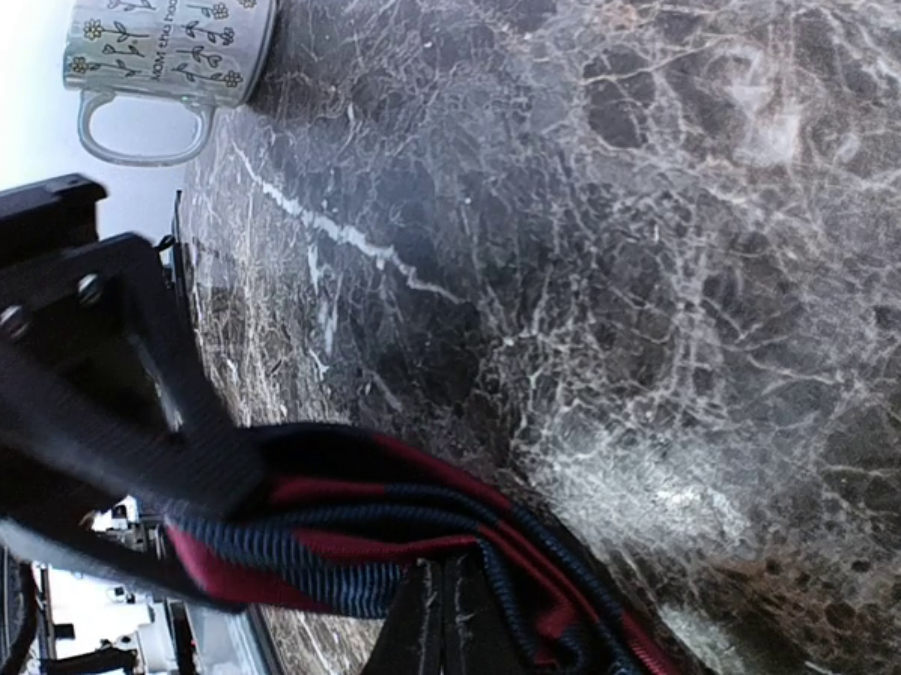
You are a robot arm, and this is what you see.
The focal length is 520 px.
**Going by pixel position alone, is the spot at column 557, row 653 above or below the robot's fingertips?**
below

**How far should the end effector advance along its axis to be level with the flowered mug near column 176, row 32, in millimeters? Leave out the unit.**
206

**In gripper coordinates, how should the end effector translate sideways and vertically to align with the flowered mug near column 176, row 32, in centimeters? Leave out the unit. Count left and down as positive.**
14, -13

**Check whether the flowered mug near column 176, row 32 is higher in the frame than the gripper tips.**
yes

